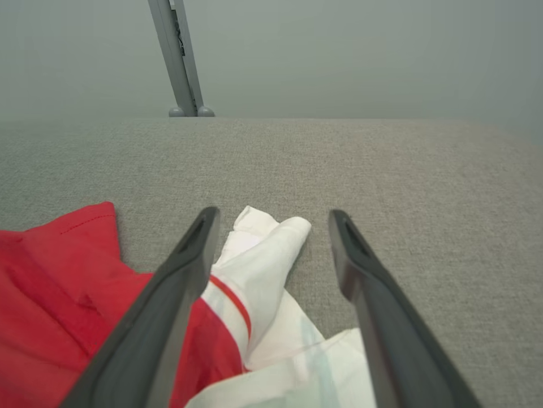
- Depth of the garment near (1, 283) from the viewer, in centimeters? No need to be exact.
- ~16 centimeters
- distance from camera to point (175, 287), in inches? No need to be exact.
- ~3 inches
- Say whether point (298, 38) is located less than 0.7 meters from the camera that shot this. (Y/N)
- Y
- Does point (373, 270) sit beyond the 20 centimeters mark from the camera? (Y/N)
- N
